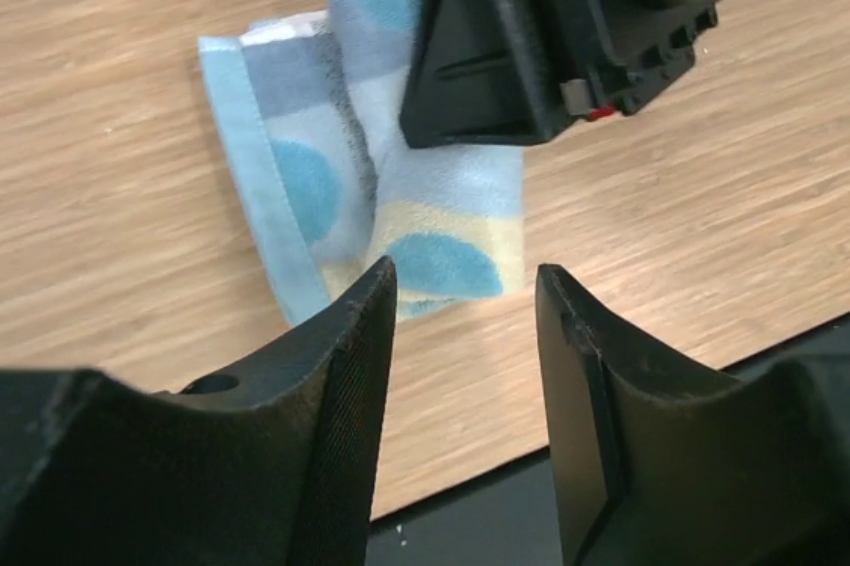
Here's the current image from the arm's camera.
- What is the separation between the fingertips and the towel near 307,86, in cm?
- 12.3 centimetres
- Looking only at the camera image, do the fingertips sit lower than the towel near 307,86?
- yes
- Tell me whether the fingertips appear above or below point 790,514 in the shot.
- above
